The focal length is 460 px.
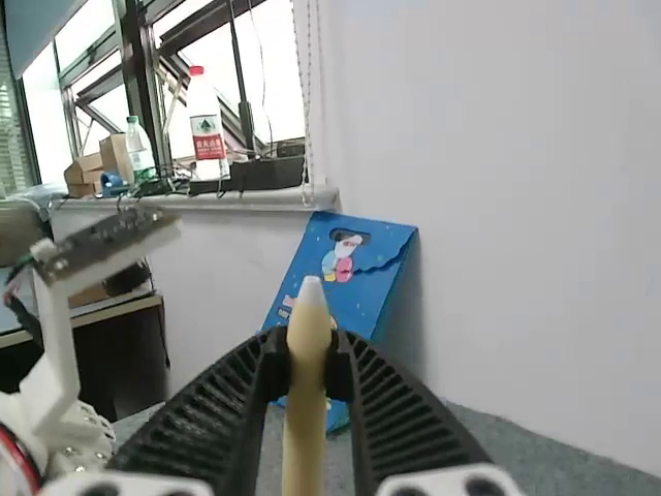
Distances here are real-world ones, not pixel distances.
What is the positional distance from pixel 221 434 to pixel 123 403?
152.1 centimetres

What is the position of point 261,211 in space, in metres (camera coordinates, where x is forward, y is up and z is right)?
(0.819, 0.066, -0.139)

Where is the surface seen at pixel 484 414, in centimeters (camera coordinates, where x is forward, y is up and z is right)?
(54.8, -19.5, 16.9)

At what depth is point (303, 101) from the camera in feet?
2.25

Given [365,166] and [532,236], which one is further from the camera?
[365,166]

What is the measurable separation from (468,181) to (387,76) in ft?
0.56

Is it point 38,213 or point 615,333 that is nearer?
point 615,333

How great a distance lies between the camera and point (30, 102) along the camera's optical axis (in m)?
2.28

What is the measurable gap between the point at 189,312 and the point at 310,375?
106.5cm

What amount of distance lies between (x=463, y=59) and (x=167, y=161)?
127.0cm

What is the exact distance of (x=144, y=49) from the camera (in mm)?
1482

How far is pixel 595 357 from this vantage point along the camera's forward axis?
450mm

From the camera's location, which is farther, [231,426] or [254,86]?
[254,86]

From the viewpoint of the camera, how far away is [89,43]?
5.979 ft

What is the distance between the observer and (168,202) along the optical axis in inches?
42.13

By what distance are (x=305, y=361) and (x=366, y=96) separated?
1.746 feet

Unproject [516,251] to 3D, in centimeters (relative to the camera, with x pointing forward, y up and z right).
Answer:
(48.7, -0.3, 18.4)

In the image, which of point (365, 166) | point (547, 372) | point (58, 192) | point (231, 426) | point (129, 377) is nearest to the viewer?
point (231, 426)

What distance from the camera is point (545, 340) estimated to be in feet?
1.58

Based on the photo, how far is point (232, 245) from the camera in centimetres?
91.2

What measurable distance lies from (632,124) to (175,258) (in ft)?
3.22

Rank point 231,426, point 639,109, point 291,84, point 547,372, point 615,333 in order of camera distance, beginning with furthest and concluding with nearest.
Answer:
point 291,84 > point 547,372 > point 615,333 > point 639,109 > point 231,426

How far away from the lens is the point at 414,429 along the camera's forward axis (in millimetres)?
89
